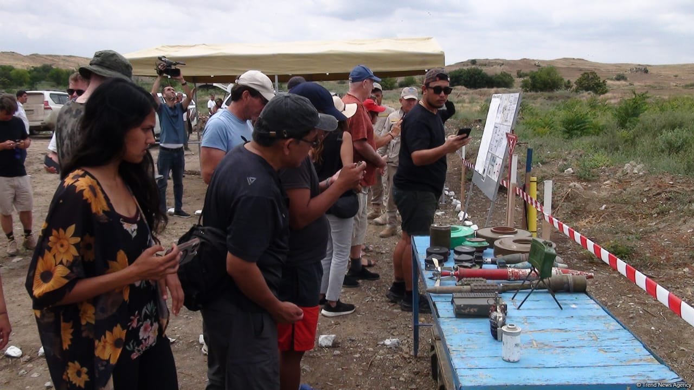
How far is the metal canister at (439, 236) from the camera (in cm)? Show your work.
Opposite edges: (440, 224), (440, 247)
True size ≈ 13.3 cm
Size in the image = 247 - 224 = 23 px
Focal length ≈ 520 px
Depth = focal length × true size / size in the image = 520 × 13.3 / 23 = 300.7 cm
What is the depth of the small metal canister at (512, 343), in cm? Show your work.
Opposite edges: (511, 323), (511, 362)
True size ≈ 13.7 cm
Size in the image = 362 - 323 = 39 px
Depth = focal length × true size / size in the image = 520 × 13.7 / 39 = 182.7 cm
